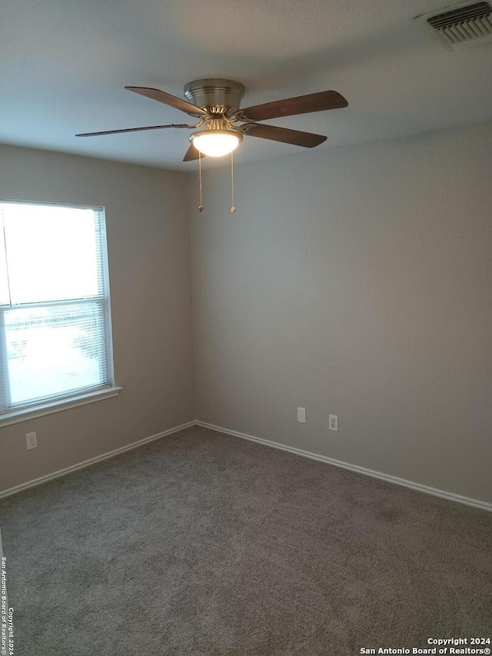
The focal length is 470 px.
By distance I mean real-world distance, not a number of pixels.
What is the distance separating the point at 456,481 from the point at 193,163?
3.02 m

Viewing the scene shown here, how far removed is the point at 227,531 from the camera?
2.76 metres

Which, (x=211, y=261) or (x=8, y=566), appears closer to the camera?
(x=8, y=566)

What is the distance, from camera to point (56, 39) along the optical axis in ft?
5.20

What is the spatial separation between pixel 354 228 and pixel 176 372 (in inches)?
81.5

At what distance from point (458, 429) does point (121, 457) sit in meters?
2.53

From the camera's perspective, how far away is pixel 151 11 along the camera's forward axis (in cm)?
142

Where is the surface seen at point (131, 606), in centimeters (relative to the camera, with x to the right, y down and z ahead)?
(-53, 129, 219)

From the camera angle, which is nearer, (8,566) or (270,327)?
(8,566)

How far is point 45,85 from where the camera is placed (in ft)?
6.51

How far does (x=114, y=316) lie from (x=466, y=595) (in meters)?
2.94

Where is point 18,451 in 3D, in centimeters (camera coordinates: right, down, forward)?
(-157, 85, 326)

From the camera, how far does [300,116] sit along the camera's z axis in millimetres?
2457

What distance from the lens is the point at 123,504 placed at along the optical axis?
310 cm

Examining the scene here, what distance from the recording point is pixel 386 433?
131 inches

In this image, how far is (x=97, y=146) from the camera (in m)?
3.14

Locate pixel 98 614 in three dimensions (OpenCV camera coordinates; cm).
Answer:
(-67, 130, 214)

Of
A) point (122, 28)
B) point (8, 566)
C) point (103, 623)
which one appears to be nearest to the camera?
point (122, 28)

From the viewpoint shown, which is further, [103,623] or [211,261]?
[211,261]

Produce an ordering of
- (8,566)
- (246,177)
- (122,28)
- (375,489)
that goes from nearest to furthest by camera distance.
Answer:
(122,28) < (8,566) < (375,489) < (246,177)

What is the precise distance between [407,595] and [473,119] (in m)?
2.54

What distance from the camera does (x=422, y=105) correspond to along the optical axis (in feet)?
7.84

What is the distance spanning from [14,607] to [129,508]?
924mm
